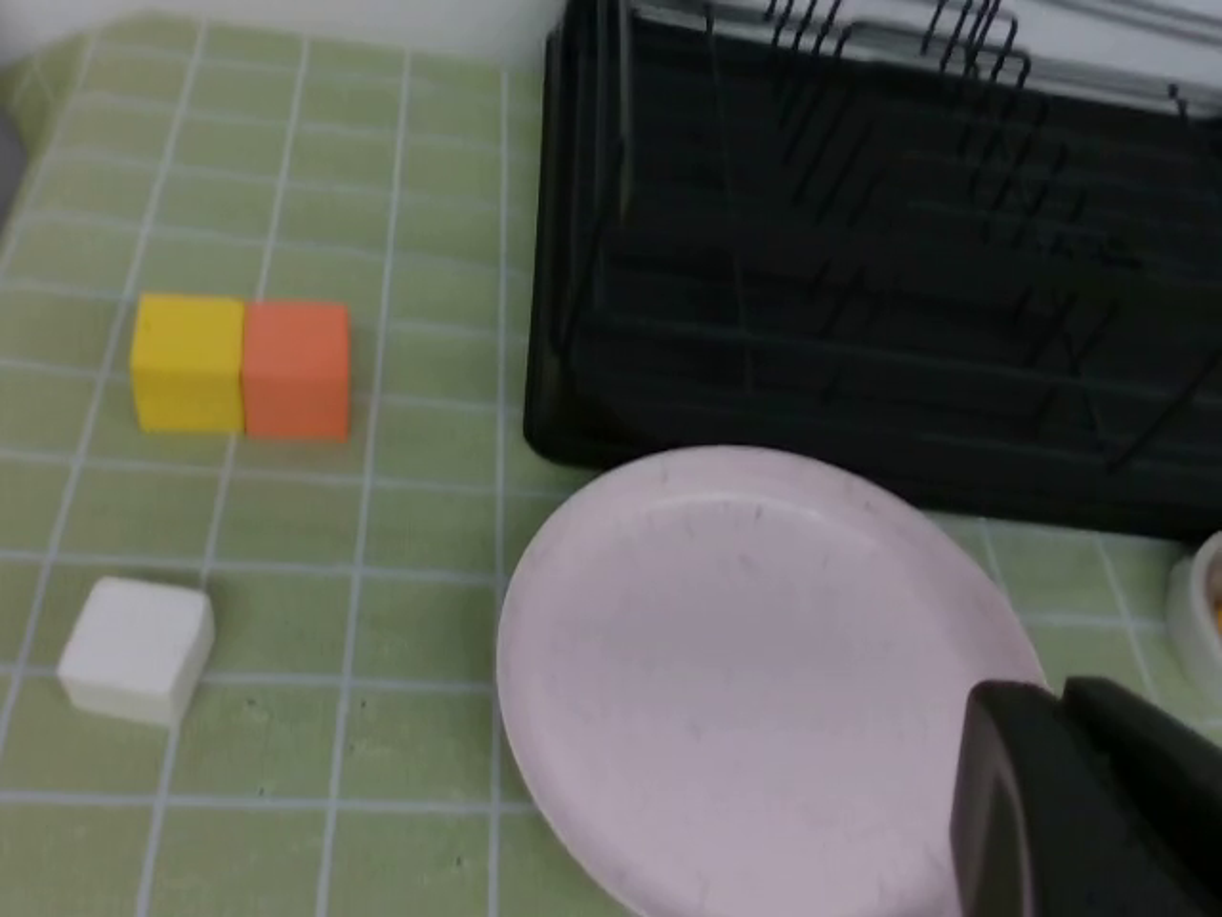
The white cube has a width of 4.1 centimetres.
